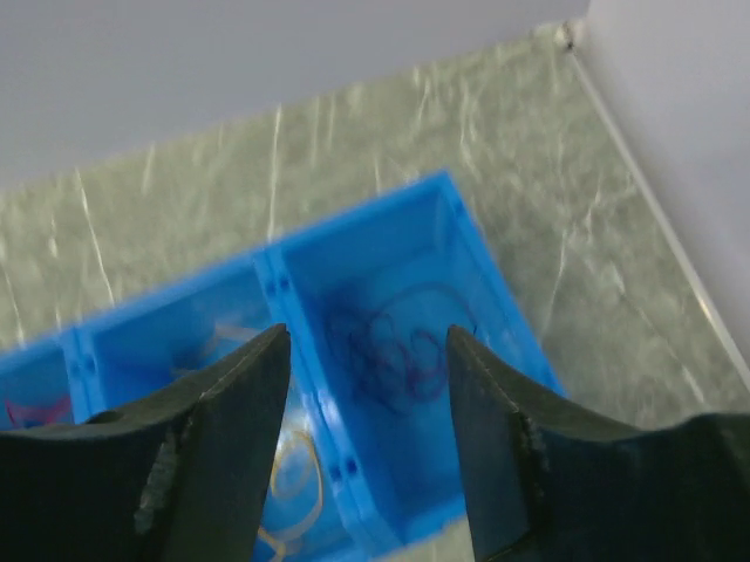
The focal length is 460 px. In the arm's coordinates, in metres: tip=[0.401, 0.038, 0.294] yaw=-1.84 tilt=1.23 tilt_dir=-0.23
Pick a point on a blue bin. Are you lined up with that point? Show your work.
Blue bin: at (376, 281)
Spot straight below the gripper: (418, 405)
Error right in the picture ~ -0.037 m
Error up in the picture ~ 0.116 m
Picture right, in the arm's axes = (cos(yaw), sin(yaw)) = (cos(-1.84), sin(-1.84)) = (-0.266, -0.964)
Picture up, in the arm's axes = (-sin(yaw), cos(yaw)) = (0.964, -0.266)
Move = error right * picture right + error up * picture up = -0.037 * (-0.266, -0.964) + 0.116 * (0.964, -0.266) = (0.122, 0.005) m
Goal = tip + move = (0.401, 0.038) + (0.122, 0.005) = (0.523, 0.043) m
Distance to move = sqrt(0.122**2 + 0.005**2) = 0.122 m
Lined up (within 0.02 m)? 0.122 >= 0.02, so no
